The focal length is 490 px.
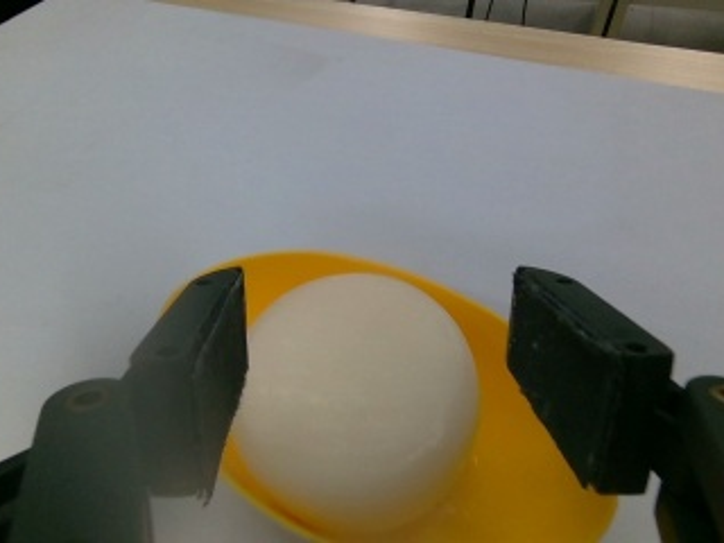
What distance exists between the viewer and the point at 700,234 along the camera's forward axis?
22.3 cm

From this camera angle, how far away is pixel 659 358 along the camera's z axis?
6.9 cm

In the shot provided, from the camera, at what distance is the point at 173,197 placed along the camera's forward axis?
0.26m

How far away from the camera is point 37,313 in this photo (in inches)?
8.63

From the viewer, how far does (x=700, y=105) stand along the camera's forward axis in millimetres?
278

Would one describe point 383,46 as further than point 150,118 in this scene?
Yes

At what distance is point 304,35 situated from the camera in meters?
0.36

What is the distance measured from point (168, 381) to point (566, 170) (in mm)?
235

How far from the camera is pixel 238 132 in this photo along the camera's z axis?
0.29m

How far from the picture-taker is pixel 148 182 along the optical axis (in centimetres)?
27.0

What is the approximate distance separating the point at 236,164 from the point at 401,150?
0.09m

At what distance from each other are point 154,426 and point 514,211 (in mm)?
204

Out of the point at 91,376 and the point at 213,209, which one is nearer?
the point at 91,376

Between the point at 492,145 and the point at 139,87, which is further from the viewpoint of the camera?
the point at 139,87

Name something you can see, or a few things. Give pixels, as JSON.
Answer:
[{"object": "bowl", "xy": [523, 476]}]

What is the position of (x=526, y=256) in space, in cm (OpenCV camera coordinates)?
(7.2, -0.7, 22.1)

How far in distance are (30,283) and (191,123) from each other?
134 millimetres

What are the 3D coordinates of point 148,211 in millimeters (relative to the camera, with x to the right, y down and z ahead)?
(-114, -32, 256)
